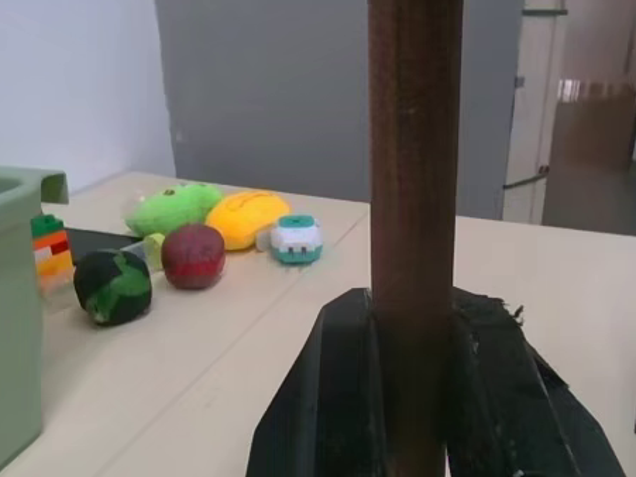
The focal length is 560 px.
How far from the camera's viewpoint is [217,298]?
1.532 ft

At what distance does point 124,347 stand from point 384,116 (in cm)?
37.4

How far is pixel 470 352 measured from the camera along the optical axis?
0.07 m

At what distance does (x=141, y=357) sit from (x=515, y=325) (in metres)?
0.36

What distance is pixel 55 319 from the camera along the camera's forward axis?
441mm

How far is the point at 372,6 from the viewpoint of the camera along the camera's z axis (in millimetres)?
74

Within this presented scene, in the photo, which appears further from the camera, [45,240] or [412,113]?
[45,240]

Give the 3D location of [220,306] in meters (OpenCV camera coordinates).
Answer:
(-0.078, 0.056, 0.455)

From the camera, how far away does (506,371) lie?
6.8cm

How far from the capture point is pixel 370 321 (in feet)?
0.26

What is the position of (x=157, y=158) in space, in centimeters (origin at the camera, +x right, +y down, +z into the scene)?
(-24.8, -12.3, 88.5)

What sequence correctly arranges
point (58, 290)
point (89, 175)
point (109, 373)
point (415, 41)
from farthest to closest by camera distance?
point (89, 175) > point (58, 290) > point (109, 373) > point (415, 41)

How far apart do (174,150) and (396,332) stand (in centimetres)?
87.6

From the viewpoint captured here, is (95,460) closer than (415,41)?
No

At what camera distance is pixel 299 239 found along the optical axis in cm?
51.8

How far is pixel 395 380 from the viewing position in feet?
0.27

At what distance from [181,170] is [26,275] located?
2.107 feet

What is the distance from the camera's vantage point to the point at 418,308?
0.258 feet

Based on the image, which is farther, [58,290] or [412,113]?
[58,290]

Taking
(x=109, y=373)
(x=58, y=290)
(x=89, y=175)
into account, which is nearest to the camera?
(x=109, y=373)

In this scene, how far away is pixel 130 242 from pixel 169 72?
37.7 cm

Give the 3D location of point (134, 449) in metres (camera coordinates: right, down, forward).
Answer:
(-0.102, 0.119, 0.314)
